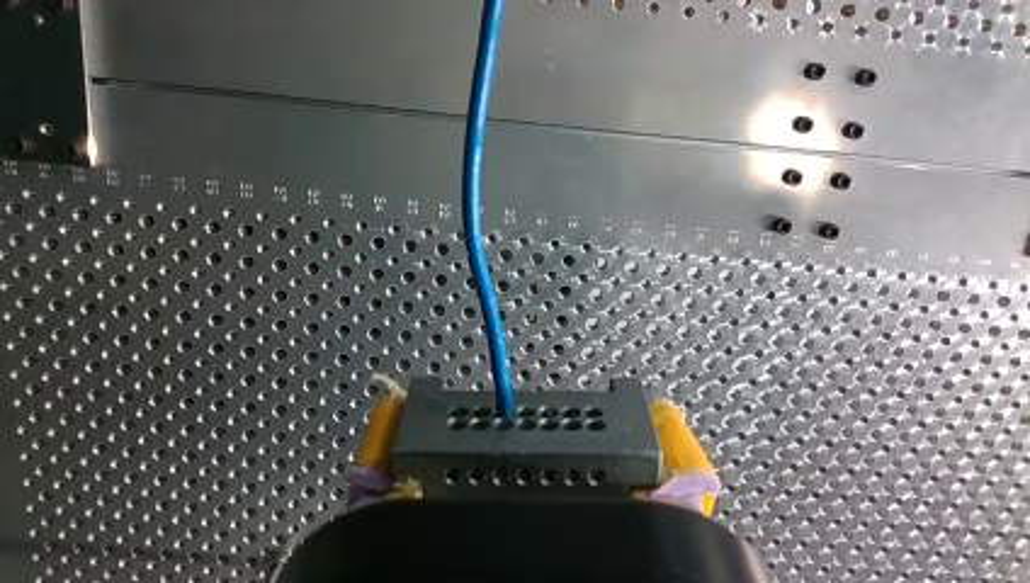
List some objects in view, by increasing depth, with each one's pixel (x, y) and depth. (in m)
- black screw: [18, 146]; 0.433 m
- perforated metal panel: [802, 229]; 0.457 m

